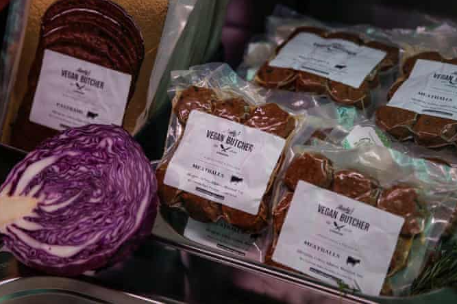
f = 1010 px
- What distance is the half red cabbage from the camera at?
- 82.0 cm
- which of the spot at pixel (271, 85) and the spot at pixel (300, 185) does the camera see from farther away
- the spot at pixel (271, 85)
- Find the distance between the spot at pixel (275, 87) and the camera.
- 98.2 cm
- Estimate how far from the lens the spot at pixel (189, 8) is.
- 96.6 cm
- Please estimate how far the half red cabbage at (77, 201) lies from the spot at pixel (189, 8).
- 24.2 cm
